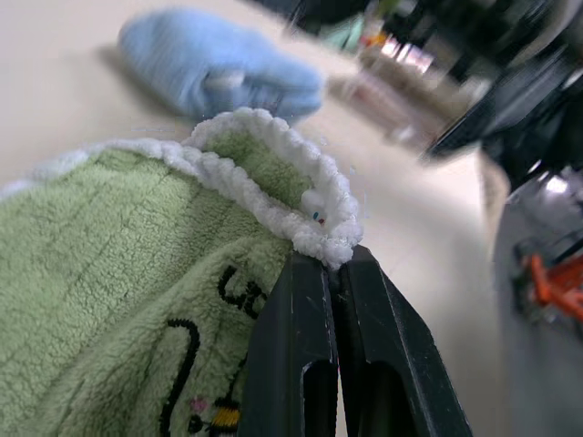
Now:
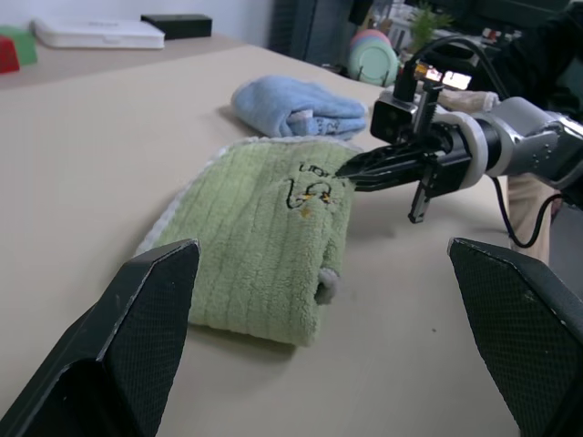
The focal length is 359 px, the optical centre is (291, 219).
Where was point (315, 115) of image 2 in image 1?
[248, 79]
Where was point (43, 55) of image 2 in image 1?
out of view
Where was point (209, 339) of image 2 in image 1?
out of view
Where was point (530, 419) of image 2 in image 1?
on the gripper
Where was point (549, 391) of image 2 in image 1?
on the gripper
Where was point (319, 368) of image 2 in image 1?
out of view
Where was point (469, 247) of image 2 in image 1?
on the gripper
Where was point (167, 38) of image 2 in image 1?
out of view
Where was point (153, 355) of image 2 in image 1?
on the gripper
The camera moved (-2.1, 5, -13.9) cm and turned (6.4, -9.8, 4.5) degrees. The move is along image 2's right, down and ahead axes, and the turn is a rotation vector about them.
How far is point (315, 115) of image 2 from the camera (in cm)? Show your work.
Match in image 1: (248, 79)
Lens distortion: small
Without the rotation = (248, 79) rotated by (-6.4, 9.8, -4.5) degrees = (301, 126)
Parallax in x = 301 - 315 = -14 px
Pixels from centre = 301 - 291 = 10 px
Depth = (focal length × move right - pixels from centre × move ahead) / parallax = (359 × (-2.1) - 10 × (-13.9)) / (-14) = (-753.9 - (-139)) / (-14) = -614.9 / (-14) = 43.9 cm
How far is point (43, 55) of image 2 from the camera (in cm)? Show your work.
Match in image 1: out of view, so can't triangulate
Depth by eye ≈ 52.1 cm
